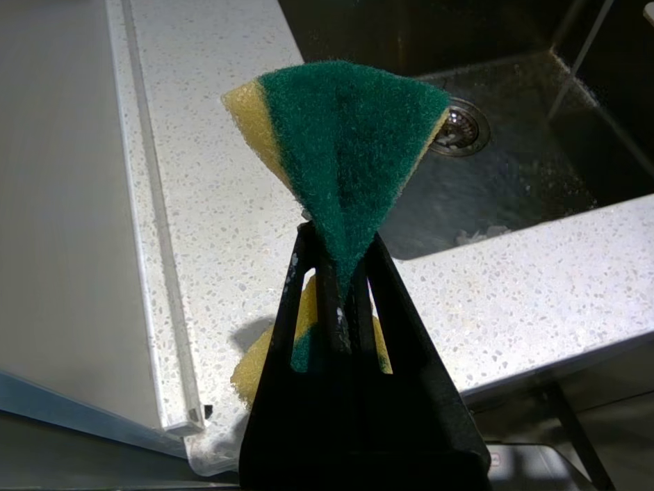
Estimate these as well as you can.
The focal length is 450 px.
Input: Which has the lower depth value, the spot at pixel <502, 350> or the spot at pixel <164, 100>?
Output: the spot at pixel <502, 350>
Input: Camera-to-spot at pixel <140, 224> range (inches)?
Output: approx. 10.5in
Input: Distance, the spot at pixel <156, 151> to the spot at pixel <261, 249> (inches)?
Output: approx. 4.7in
Input: How far is the spot at pixel <445, 205> from where the picture was taken (inches)?
Output: approx. 24.1in
Input: I'd like the distance from the camera to the spot at pixel <261, 249>. [inches]
Output: approx. 12.2in
Input: How far away does the spot at pixel <156, 151> sit from the point where this was shot (inches)?
Output: approx. 13.5in
